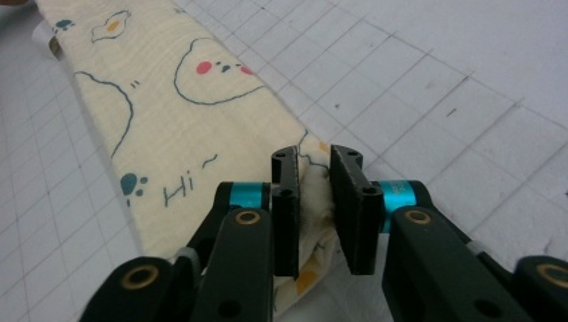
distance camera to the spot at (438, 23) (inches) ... 5
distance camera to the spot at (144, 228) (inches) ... 4
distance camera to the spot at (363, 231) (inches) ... 3
